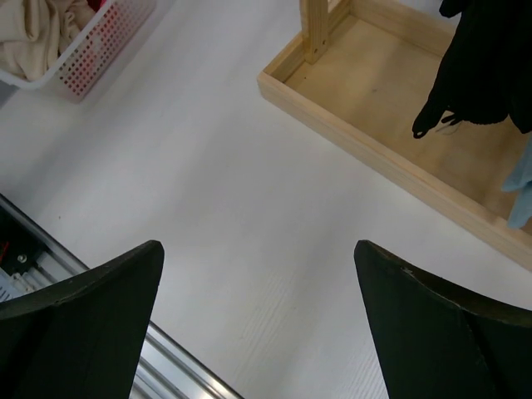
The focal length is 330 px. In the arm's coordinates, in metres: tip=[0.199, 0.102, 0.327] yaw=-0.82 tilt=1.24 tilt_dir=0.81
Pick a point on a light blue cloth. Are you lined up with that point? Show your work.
Light blue cloth: at (518, 215)
Where the gripper would land if lowered straight down: (302, 299)
Gap right in the picture ≈ 0.237 m
Gap up in the picture ≈ 0.073 m
Picture right, in the arm's axes = (cos(yaw), sin(yaw)) = (cos(-0.82), sin(-0.82)) = (0.682, -0.731)
Picture up, in the arm's axes = (-sin(yaw), cos(yaw)) = (0.731, 0.682)
Move = gap right × picture right + gap up × picture up = 0.237 × (0.682, -0.731) + 0.073 × (0.731, 0.682) = (0.215, -0.123) m
New position = tip + move = (0.199, 0.102) + (0.215, -0.123) = (0.414, -0.021) m
Distance to move = √(0.215² + (-0.123)²) = 0.248 m
Lined up (within 0.02 m)? 0.248 ≥ 0.02, so no
